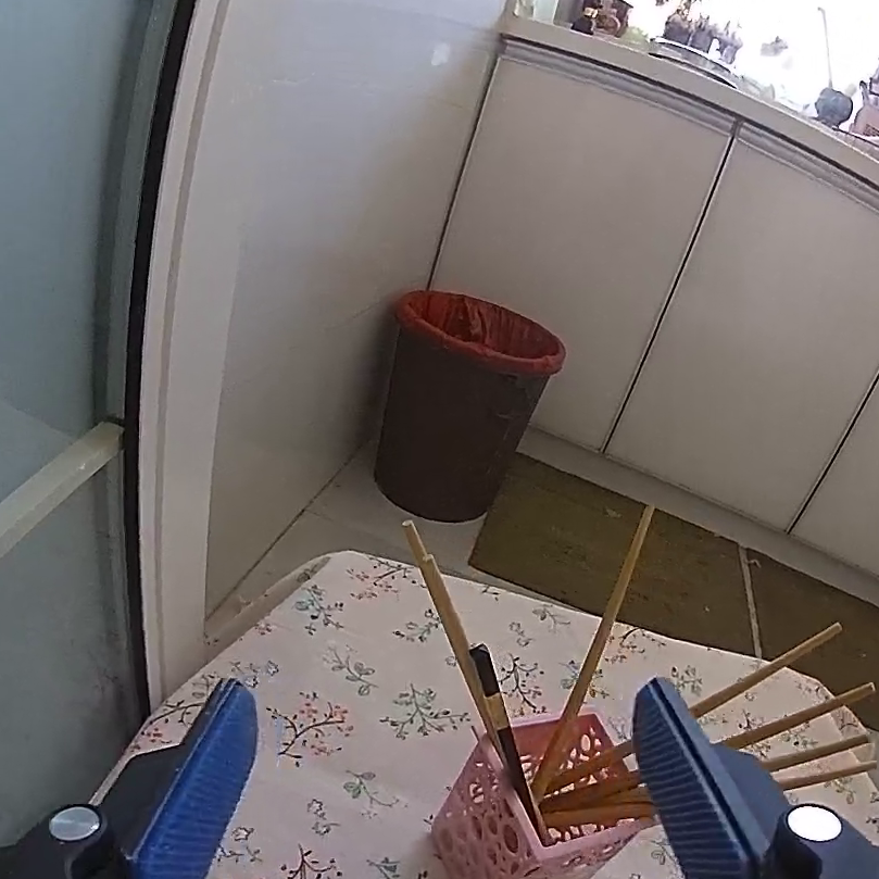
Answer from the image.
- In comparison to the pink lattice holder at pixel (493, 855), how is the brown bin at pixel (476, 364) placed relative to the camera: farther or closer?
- Farther.
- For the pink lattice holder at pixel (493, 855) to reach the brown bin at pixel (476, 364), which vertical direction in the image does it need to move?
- Up.
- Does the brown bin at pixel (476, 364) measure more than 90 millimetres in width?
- Yes.
